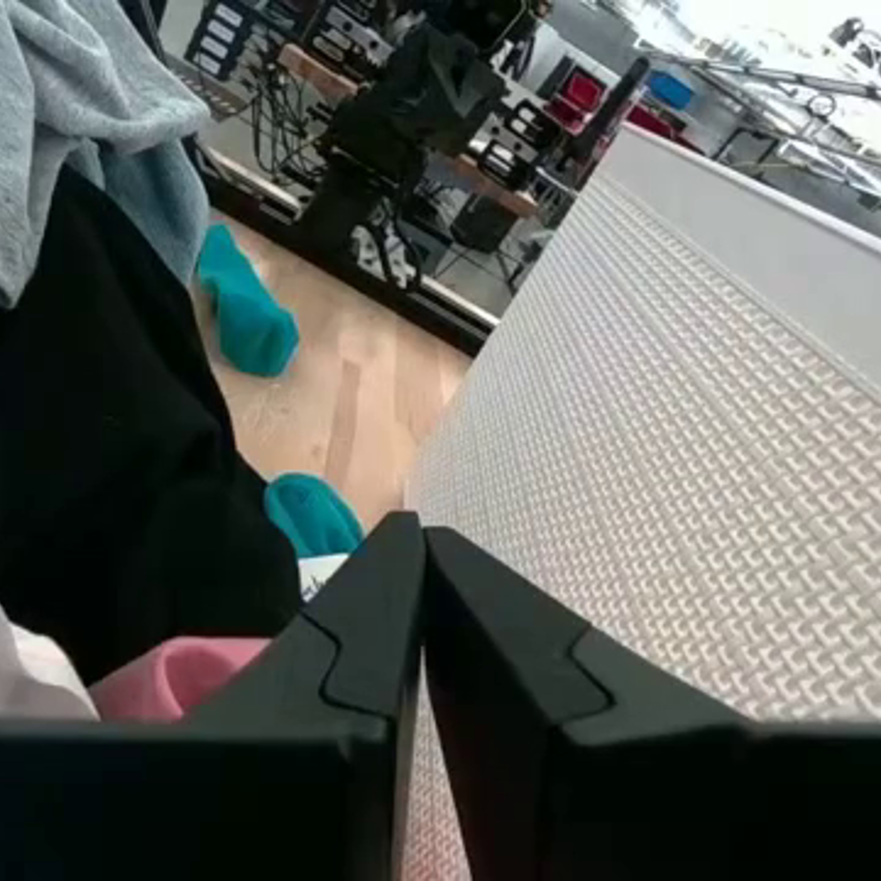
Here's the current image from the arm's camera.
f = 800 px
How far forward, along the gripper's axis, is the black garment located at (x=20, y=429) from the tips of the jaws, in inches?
approx. 3.2 in

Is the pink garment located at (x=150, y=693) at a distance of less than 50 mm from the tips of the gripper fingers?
nope

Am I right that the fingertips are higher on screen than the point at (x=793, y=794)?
yep

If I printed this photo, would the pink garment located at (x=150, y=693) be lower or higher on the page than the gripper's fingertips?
lower

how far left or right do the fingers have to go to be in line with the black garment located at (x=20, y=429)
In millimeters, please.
85 mm to the left

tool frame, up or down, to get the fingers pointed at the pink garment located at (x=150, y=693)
down

